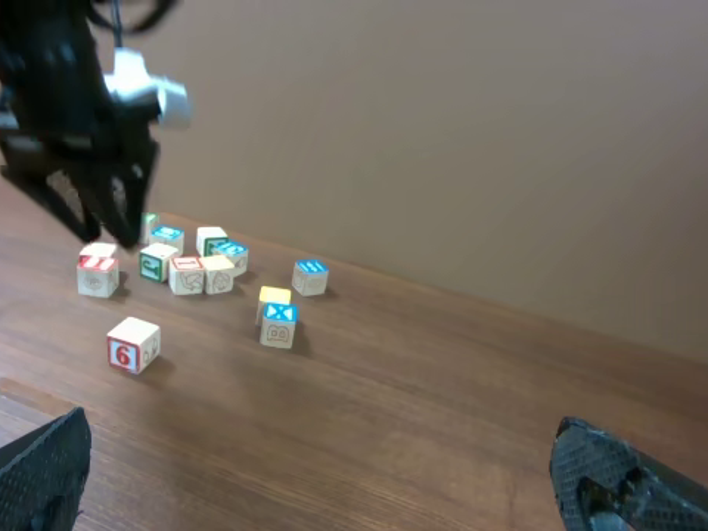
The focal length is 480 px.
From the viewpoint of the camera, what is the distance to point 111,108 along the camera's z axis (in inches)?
10.71

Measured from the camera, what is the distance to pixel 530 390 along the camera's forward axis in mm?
466

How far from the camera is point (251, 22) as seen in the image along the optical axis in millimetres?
572

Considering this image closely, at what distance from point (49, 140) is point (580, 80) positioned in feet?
1.68

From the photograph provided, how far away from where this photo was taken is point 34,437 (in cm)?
7.6

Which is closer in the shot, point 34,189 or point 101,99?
point 101,99

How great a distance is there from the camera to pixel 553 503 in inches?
13.54

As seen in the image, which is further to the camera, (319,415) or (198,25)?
(198,25)

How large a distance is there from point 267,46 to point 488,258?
381 millimetres

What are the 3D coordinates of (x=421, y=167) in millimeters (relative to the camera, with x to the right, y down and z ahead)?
(81, -120, 594)

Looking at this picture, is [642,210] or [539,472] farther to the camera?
[642,210]

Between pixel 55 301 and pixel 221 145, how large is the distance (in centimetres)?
30.3

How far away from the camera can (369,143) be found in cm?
59.6

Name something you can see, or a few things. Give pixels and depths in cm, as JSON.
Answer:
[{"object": "letter cubes", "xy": [192, 269], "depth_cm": 48.5}]

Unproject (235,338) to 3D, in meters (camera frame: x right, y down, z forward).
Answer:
(-0.111, 0.068, 0.440)

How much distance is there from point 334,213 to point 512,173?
8.87 inches

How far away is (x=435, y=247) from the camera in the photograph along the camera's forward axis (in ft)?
2.06

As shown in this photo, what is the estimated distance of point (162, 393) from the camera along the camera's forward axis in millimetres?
356
